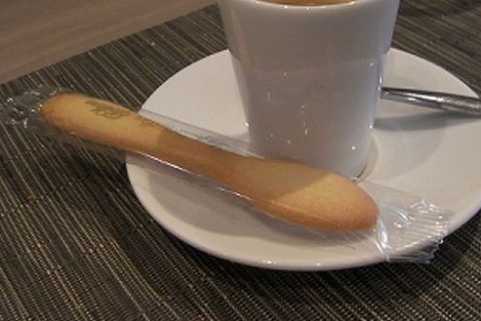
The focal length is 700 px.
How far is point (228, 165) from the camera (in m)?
0.224
